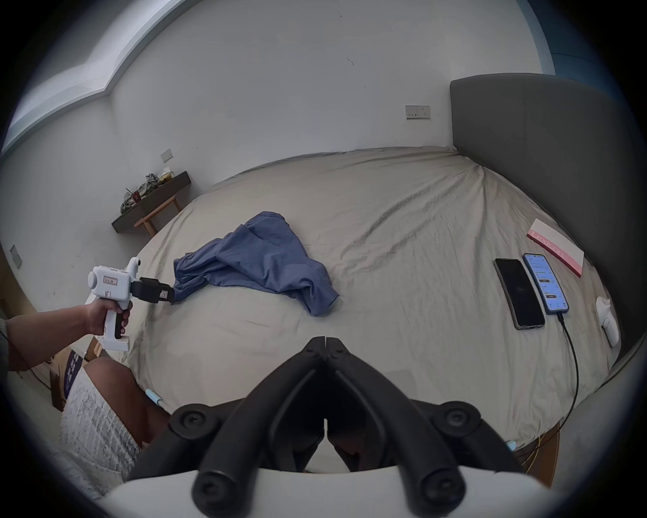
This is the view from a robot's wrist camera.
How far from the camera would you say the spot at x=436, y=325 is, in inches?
About 9.5 inches
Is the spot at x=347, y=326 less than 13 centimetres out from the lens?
No
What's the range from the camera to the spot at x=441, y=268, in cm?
About 31.5 centimetres
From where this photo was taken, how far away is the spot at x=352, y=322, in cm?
About 28.1 centimetres
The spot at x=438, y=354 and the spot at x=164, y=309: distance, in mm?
About 603 millimetres
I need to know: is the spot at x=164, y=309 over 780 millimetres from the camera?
No
